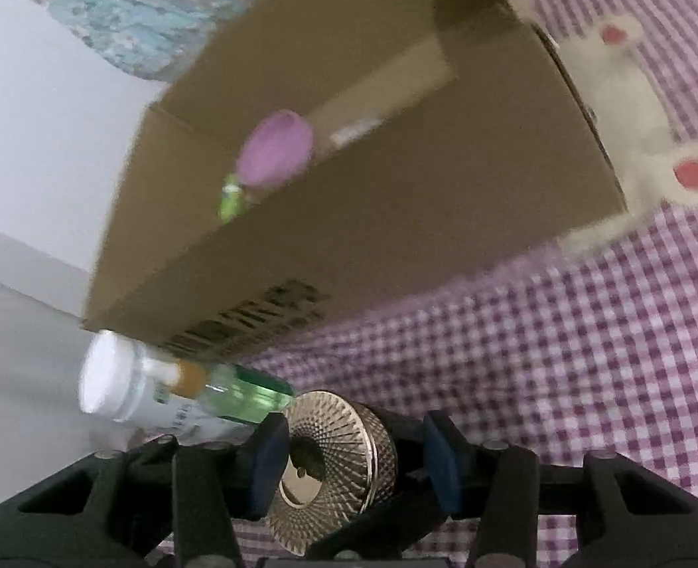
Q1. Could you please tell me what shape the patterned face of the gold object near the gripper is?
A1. The patterned face of the gold object is round.

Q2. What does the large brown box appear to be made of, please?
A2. The large brown box appears to be made of cardboard.

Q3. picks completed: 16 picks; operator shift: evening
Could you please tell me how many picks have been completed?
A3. 16 picks

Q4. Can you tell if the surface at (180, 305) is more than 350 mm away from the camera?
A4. no

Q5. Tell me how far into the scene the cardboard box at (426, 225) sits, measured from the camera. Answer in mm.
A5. 202

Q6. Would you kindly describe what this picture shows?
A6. A dark gripper is at a round, gold, textured object on a purple-and-white checked cloth, with a white-capped bottle and a green item nearby and an open cardboard box holding a few things, including a pink one, behind them.

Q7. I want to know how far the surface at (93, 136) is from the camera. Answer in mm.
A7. 921

